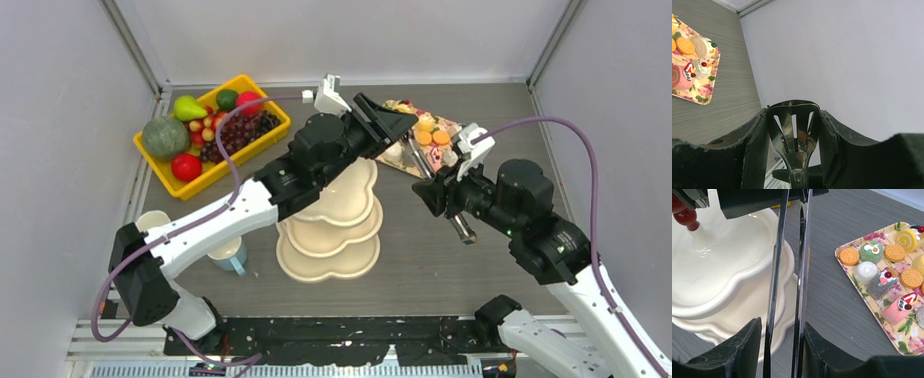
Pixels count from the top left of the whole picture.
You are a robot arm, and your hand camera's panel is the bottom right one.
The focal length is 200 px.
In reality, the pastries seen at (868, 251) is 51 mm wide.
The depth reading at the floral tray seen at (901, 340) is 409 mm.
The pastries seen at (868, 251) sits 467 mm from the camera.
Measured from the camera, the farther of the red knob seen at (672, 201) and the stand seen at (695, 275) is the stand.
